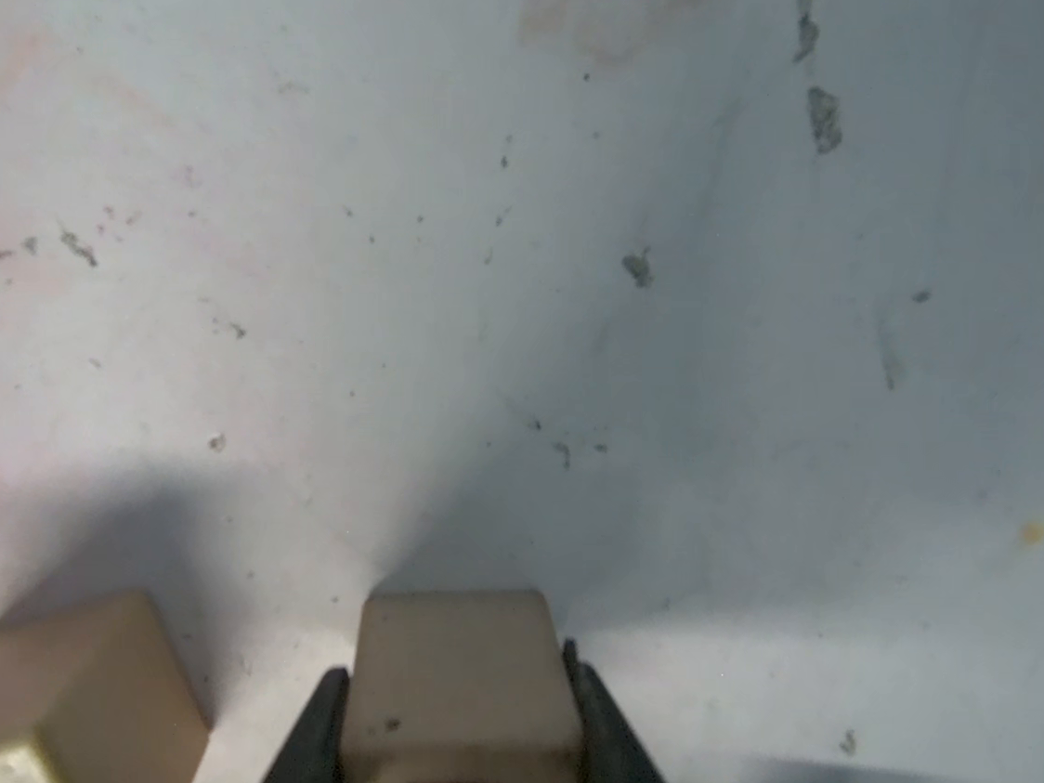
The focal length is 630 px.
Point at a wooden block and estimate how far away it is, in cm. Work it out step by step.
Pixel: (462, 730)
Endpoints: (342, 731), (581, 731)
Span in pixels = 581 − 342 = 239 px
True span ≈ 2.9 cm
Distance from the camera = focal length × true span ÷ span in pixels = 630 × 2.9 ÷ 239 = 7.6 cm
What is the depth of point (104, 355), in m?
0.09
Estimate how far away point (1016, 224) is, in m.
0.09
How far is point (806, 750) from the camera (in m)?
0.11
